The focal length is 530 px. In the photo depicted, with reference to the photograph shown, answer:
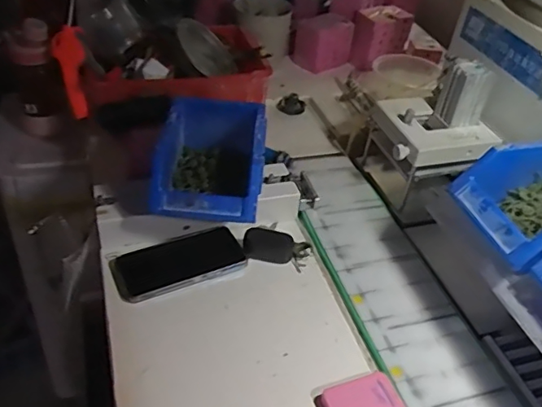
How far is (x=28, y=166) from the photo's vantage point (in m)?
0.876

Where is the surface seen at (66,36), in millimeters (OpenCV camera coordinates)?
(-328, -268, 853)

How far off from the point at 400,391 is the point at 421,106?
389 mm

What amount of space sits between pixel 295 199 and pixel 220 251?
0.120 meters

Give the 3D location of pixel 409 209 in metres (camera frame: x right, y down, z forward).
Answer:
(0.189, 0.008, 0.726)

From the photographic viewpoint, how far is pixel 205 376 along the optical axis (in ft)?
1.732

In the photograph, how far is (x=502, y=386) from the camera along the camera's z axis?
0.535 meters

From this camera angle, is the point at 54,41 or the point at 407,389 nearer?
the point at 407,389

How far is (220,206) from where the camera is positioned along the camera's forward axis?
597 mm

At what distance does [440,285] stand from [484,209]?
0.141 metres

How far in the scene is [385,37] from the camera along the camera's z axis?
3.423ft

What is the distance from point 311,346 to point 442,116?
36.7 cm

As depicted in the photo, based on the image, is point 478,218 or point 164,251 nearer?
point 478,218

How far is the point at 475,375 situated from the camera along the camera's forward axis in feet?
1.770

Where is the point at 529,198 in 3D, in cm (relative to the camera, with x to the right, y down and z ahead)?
(28.2, -0.6, 58.1)

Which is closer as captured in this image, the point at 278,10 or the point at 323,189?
the point at 323,189

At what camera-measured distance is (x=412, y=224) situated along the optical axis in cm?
72.5

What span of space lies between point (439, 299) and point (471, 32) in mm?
391

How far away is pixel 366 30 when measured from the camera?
103.4 centimetres

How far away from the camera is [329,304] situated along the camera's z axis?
0.600 metres

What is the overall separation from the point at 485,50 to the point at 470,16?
0.055m

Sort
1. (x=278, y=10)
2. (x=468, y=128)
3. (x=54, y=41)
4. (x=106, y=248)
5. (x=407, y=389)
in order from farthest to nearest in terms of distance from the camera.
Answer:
1. (x=278, y=10)
2. (x=54, y=41)
3. (x=468, y=128)
4. (x=106, y=248)
5. (x=407, y=389)

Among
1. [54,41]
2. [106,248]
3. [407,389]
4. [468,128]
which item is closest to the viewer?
[407,389]
